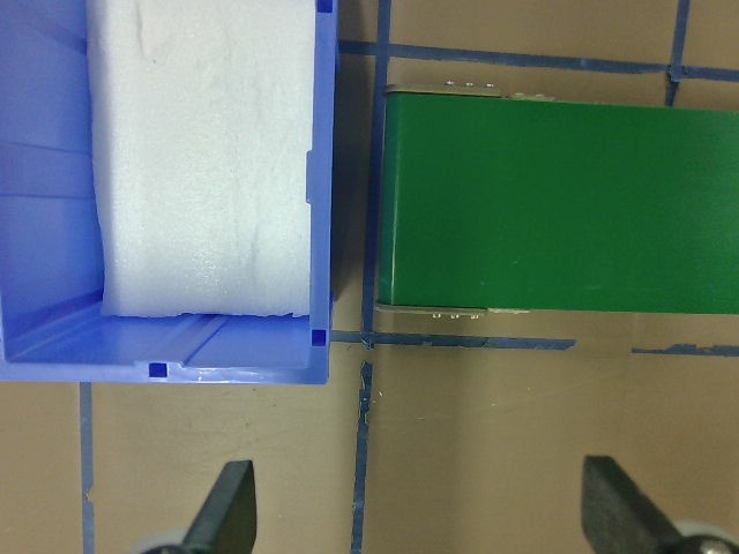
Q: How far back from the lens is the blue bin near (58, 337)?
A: approx. 36.3 cm
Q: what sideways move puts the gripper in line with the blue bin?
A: 22.7 cm left
